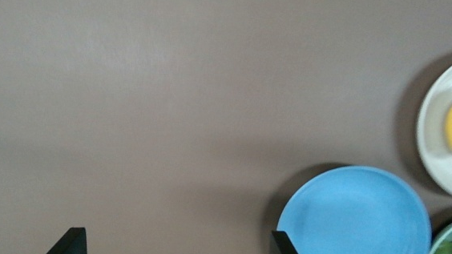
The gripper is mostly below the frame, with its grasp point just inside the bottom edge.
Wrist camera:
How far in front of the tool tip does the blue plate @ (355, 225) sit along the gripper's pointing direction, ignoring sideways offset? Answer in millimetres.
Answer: 246 mm
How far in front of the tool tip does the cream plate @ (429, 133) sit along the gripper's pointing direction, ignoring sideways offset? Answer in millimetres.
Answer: 235 mm
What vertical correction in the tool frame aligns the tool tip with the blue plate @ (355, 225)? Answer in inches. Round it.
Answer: 4 in down
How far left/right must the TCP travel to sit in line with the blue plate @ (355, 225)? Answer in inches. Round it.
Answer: 9 in to the right
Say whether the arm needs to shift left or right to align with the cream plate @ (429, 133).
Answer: Right
